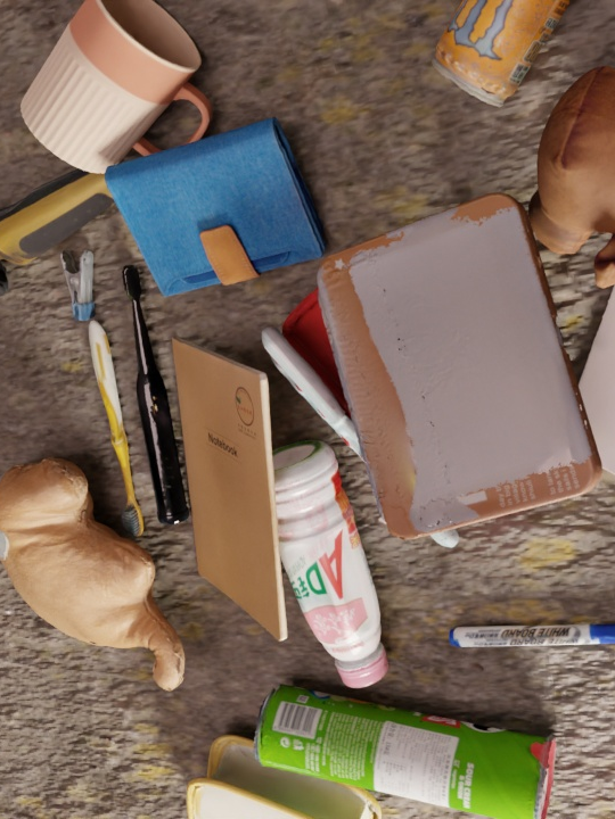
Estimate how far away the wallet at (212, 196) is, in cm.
74.3
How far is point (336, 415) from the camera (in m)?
0.693
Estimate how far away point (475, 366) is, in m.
0.557
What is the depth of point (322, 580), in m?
0.781
